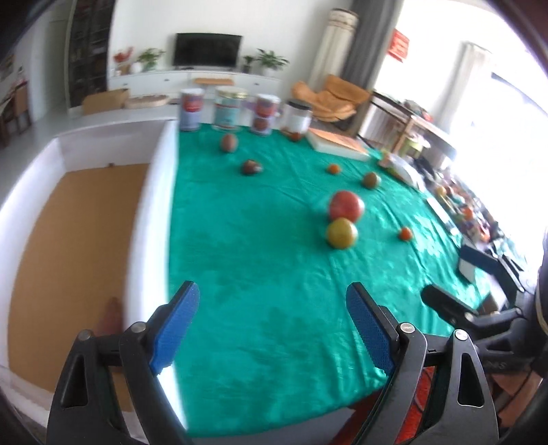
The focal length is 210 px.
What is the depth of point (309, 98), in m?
1.907
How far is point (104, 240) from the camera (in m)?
0.242
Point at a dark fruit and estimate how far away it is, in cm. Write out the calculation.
Position in the image: (250, 167)
Endpoints: (241, 167), (262, 167)
Size in pixels = 262 − 241 = 21 px
Physical size ≈ 4.4 cm
Depth = focal length × physical size ÷ size in pixels = 210 × 4.4 ÷ 21 = 44.0 cm
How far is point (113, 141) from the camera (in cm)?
30.7
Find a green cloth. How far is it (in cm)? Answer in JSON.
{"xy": [273, 351], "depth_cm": 21.4}
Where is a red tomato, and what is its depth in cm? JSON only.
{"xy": [345, 204], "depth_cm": 34.9}
